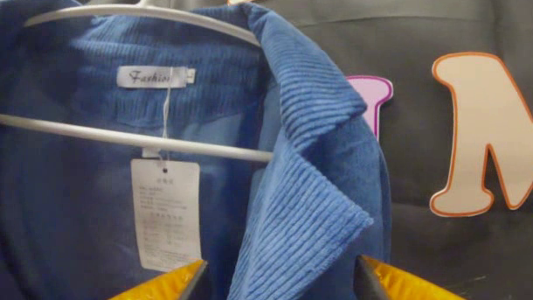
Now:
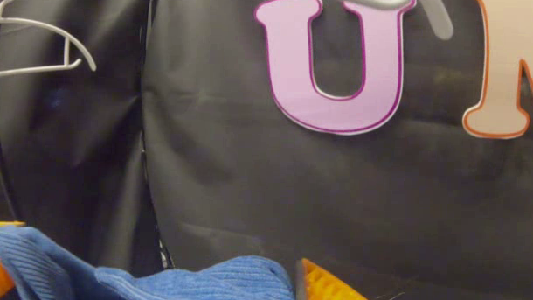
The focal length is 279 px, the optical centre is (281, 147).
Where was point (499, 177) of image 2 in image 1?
[466, 248]
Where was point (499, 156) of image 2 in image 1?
[467, 228]
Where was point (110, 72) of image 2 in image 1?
hidden
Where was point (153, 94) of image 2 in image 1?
hidden
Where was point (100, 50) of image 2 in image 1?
hidden
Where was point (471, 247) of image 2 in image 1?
out of view
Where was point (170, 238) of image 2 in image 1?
hidden
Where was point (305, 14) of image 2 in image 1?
hidden
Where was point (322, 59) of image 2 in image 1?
hidden
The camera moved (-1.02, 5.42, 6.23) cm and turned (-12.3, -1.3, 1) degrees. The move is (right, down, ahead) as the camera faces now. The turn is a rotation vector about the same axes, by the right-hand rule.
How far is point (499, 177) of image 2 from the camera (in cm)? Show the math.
Match in image 1: (466, 248)
Lens distortion: too large to triangulate
Estimated depth ≈ 33.4 cm
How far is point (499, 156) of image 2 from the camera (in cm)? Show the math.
Match in image 1: (467, 228)
Lens distortion: too large to triangulate
Estimated depth ≈ 32.9 cm
